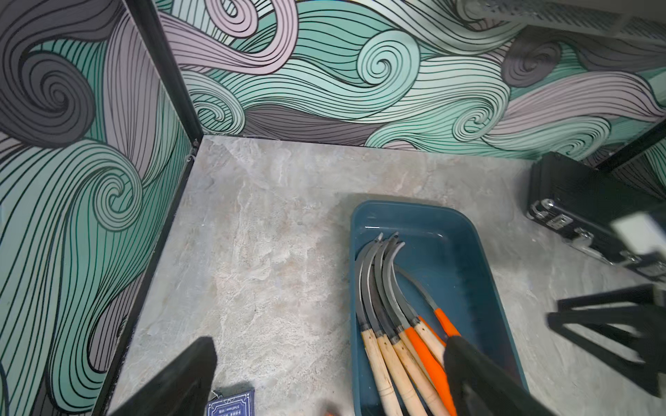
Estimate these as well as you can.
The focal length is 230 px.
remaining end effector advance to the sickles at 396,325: 0.21 m.
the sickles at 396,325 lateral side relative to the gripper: Right.
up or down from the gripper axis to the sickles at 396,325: Down.
